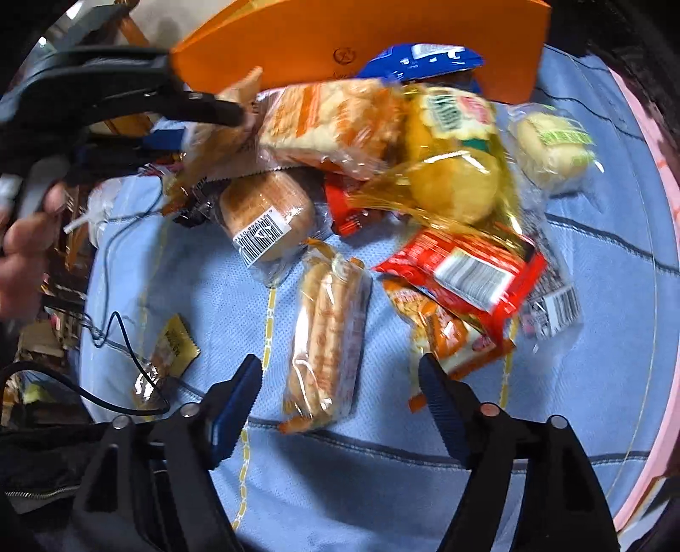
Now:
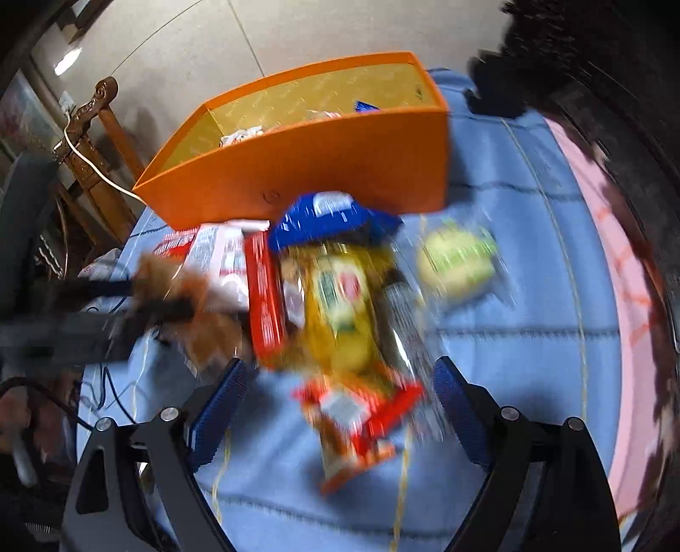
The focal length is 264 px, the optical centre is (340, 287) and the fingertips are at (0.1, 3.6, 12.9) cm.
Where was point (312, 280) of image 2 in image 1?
[417, 106]
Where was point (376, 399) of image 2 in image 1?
[509, 262]
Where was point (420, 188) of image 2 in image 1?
[509, 76]
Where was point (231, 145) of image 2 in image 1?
out of view
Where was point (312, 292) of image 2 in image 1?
[418, 117]
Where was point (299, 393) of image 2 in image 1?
[391, 263]
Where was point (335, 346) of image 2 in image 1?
[459, 170]
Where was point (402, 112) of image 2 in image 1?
out of view
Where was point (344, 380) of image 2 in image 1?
[462, 234]
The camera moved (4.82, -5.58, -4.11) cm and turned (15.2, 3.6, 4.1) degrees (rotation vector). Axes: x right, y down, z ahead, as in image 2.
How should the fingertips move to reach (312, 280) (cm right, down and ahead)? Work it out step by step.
Same point in image 1: (417, 106)
Lens distortion: too large to triangulate
Depth by eye ≈ 15.9 cm
Right of the camera = (x - centre x) * depth / focal length = (312 - 340) * 15.9 / 264 = -1.7 cm
Down from the camera = (y - centre y) * depth / focal length = (280 - 287) * 15.9 / 264 = -0.4 cm
Offset = (right, down, depth) - fingertips = (-1.7, -0.4, 15.9) - (0.1, 3.6, 12.9) = (-1.8, -4.0, 3.0) cm
Would the fingertips close on that exact spot? no
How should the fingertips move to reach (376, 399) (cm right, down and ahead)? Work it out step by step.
Same point in image 1: (509, 262)
Lens distortion: too large to triangulate
Depth by eye ≈ 14.5 cm
Right of the camera ≈ 2.1 cm
Down from the camera ≈ 6.7 cm
Offset = (right, down, depth) - fingertips = (2.1, 6.7, 14.5) - (0.1, 3.6, 12.9) = (2.0, 3.1, 1.6) cm
Would the fingertips close on that exact spot? no
